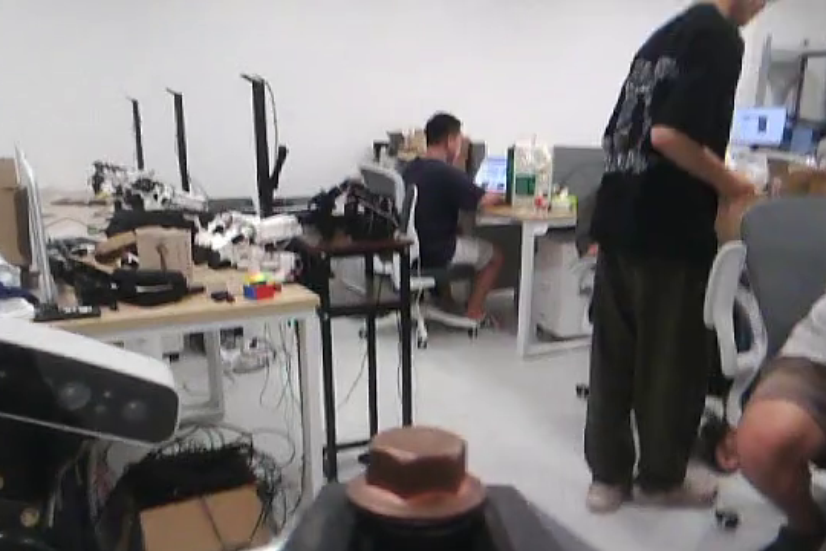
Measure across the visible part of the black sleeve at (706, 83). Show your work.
True span ≈ 15.3 cm
Edge pixels: (678, 71), (734, 96)
Apparent span = sqrt((734 - 678)^2 + (96 - 71)^2) = 61 px
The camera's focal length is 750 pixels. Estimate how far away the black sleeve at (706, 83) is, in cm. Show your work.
Distance = focal length * true span / apparent span = 750 * 15.3 / 61 = 188.1 cm
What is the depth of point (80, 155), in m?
3.791
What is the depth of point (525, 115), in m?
4.543
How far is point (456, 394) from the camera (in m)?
3.213
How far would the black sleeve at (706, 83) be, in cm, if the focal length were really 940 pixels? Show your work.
Distance = focal length * true span / apparent span = 940 * 15.3 / 61 = 235.8 cm
